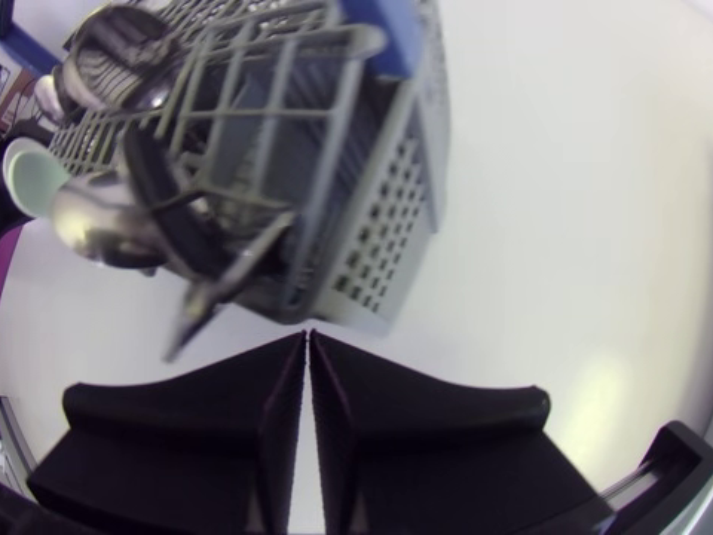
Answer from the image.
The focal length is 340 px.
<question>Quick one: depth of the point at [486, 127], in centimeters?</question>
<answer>Roughly 19.3 cm.</answer>
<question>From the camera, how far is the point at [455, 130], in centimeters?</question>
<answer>Roughly 19.8 cm.</answer>
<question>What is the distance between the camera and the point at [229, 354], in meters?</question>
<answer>Roughly 0.200 m.</answer>
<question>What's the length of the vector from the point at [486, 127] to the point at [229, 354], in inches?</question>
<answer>Roughly 8.7 in.</answer>
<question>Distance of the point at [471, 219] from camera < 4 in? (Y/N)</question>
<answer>N.</answer>
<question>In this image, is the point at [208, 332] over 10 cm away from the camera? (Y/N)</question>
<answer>Y.</answer>
